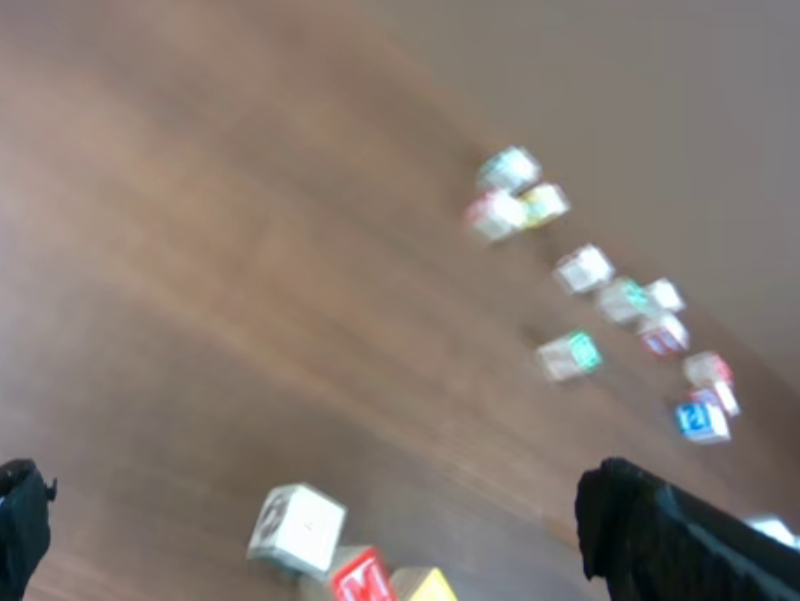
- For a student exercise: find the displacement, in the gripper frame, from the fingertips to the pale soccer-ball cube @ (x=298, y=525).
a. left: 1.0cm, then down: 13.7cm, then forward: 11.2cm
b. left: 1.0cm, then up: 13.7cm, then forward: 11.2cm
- a
